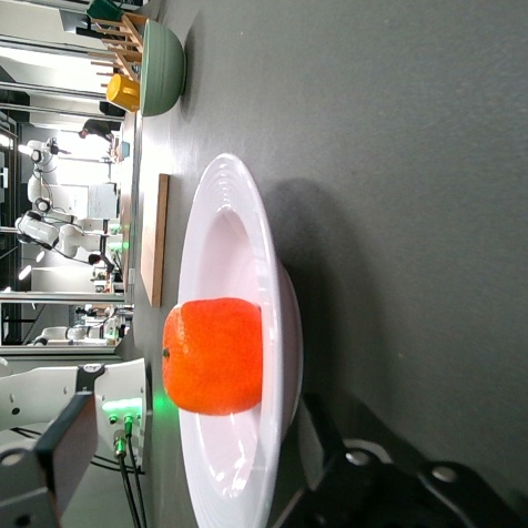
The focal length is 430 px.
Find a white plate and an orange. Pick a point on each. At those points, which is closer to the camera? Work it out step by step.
White plate: pixel (231, 450), depth ≈ 25.6 cm
Orange: pixel (211, 362), depth ≈ 20.7 cm
Depths: 20.7 < 25.6
Answer: orange
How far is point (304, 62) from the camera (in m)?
0.221
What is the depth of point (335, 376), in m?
0.177
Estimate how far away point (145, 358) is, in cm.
98.9
